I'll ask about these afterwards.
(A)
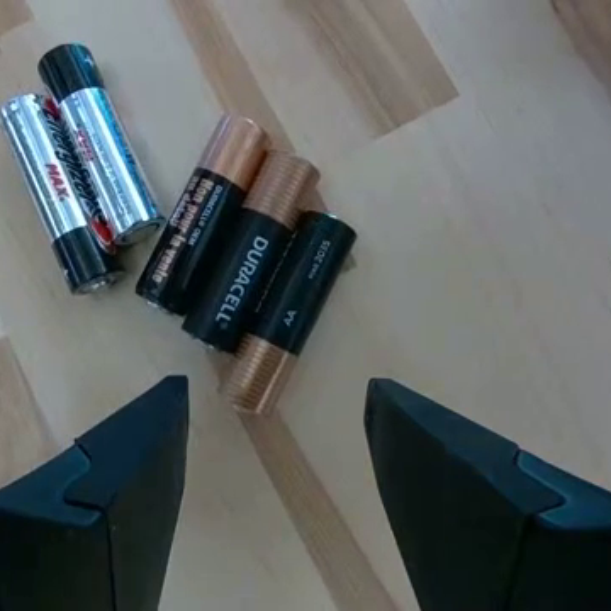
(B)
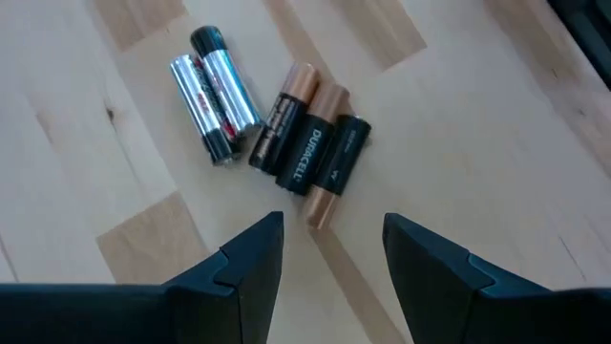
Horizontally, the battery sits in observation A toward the left.
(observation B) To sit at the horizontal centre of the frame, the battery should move right.
